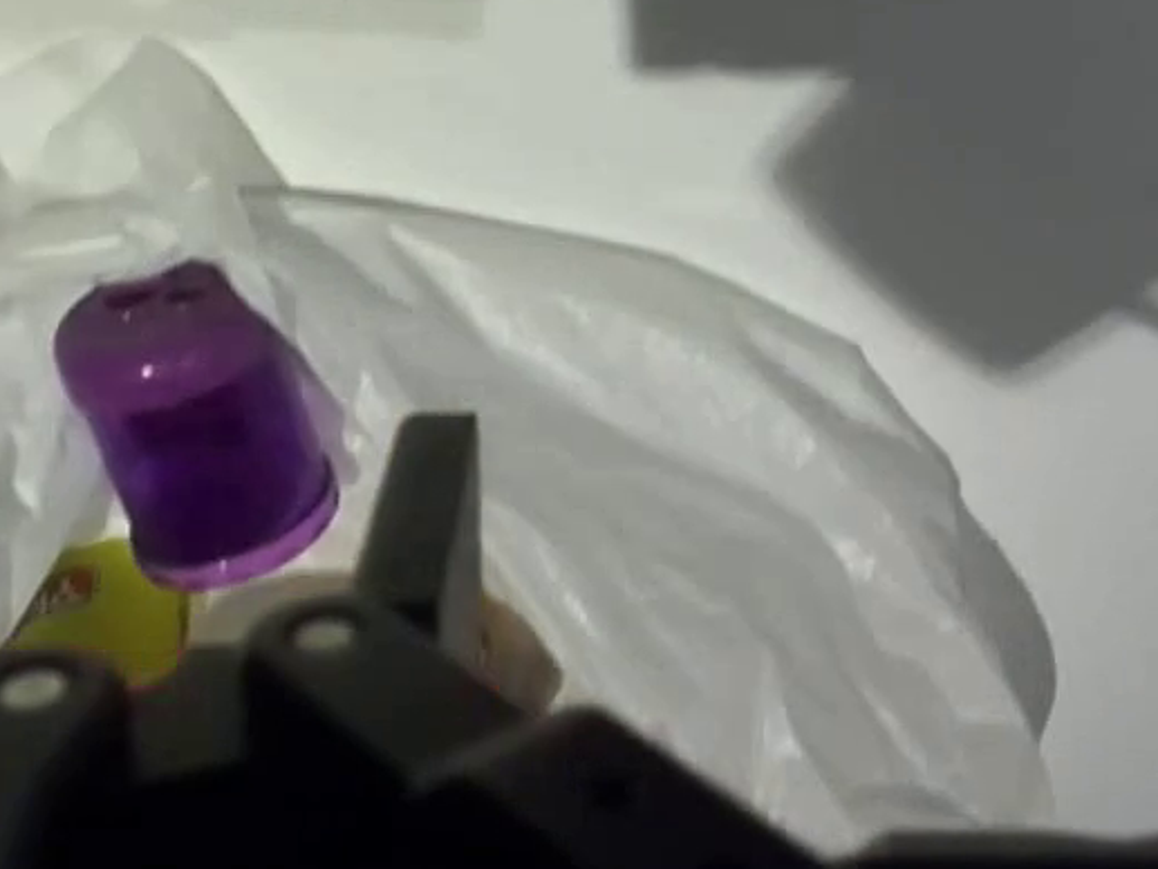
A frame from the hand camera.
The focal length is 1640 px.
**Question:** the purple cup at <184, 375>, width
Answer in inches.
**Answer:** 1.8 inches

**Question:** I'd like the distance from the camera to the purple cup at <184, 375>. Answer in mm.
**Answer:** 328 millimetres

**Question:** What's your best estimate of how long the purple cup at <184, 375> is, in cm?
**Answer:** 6.7 centimetres

